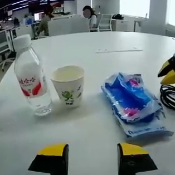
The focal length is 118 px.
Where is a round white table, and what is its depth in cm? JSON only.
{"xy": [95, 128], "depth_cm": 23.1}
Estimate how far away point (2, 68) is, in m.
2.164
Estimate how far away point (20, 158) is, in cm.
16.7
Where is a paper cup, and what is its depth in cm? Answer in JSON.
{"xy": [68, 86], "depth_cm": 22.6}
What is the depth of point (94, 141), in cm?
20.7
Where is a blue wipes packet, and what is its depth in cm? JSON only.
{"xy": [133, 102], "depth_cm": 25.0}
